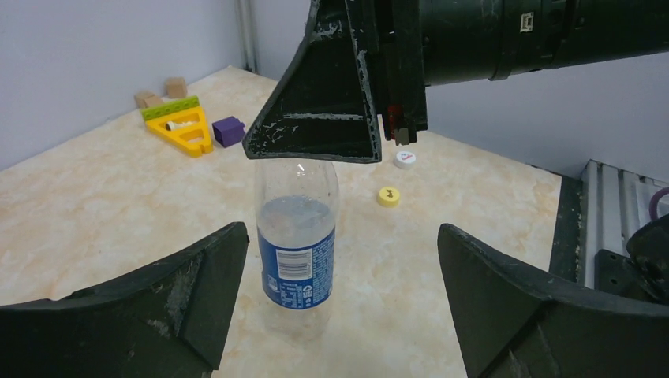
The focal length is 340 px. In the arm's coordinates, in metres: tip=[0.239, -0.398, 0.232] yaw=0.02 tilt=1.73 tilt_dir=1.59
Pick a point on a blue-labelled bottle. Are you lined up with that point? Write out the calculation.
Blue-labelled bottle: pixel (297, 237)
Going straight down, the gripper lands: below the picture
Offset right in the picture: about -0.025 m
Offset up in the picture: about 0.047 m
Picture right, in the arm's axes = (cos(yaw), sin(yaw)) = (cos(0.02), sin(0.02)) = (1.000, 0.020)
Picture up, in the arm's axes = (-sin(yaw), cos(yaw)) = (-0.020, 1.000)
Move = offset right * picture right + offset up * picture up = -0.025 * (1.000, 0.020) + 0.047 * (-0.020, 1.000) = (-0.026, 0.046) m
Goal = tip + move = (0.239, -0.398) + (-0.026, 0.046) = (0.213, -0.352) m
Length of the move = sqrt((-0.026)^2 + 0.046^2) = 0.053 m
Lined up (within 0.02 m)? 0.053 >= 0.02, so no
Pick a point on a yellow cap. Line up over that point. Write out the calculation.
Yellow cap: pixel (386, 196)
Going straight down, the gripper lands: below the picture
Offset right in the picture: about 0.073 m
Offset up in the picture: about 0.249 m
Picture right, in the arm's axes = (cos(yaw), sin(yaw)) = (cos(0.02), sin(0.02)) = (1.000, 0.020)
Picture up, in the arm's axes = (-sin(yaw), cos(yaw)) = (-0.020, 1.000)
Move = offset right * picture right + offset up * picture up = 0.073 * (1.000, 0.020) + 0.249 * (-0.020, 1.000) = (0.068, 0.250) m
Goal = tip + move = (0.239, -0.398) + (0.068, 0.250) = (0.307, -0.148) m
Length of the move = sqrt(0.068^2 + 0.250^2) = 0.259 m
Lined up before the move (within 0.02 m)? 0.259 >= 0.02, so no
